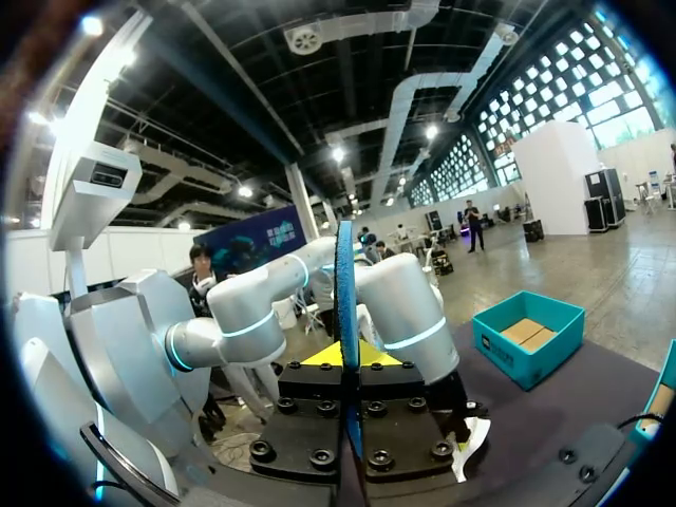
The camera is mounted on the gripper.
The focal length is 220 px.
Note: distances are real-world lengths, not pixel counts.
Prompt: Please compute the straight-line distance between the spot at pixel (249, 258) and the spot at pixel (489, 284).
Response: Approximately 11.4ft

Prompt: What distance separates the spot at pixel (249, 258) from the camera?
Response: Approximately 6.0ft

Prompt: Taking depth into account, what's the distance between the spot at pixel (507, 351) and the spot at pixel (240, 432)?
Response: Approximately 7.3ft

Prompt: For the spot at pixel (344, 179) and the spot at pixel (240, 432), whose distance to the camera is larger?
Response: The spot at pixel (344, 179)

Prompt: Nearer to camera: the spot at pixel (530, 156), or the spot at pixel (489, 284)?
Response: The spot at pixel (489, 284)

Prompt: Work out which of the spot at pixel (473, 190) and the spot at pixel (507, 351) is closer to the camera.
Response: The spot at pixel (507, 351)

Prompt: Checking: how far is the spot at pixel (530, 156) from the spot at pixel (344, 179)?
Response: Approximately 18.4ft

